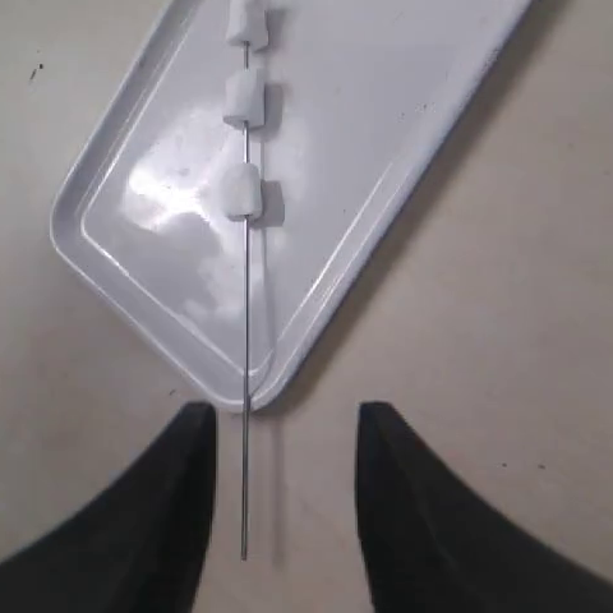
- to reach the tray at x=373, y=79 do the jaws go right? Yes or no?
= yes
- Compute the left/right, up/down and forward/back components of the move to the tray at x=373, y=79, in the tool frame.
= 4.2 cm to the right, 5.6 cm up and 21.2 cm forward
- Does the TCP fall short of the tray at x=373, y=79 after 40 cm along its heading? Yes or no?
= no
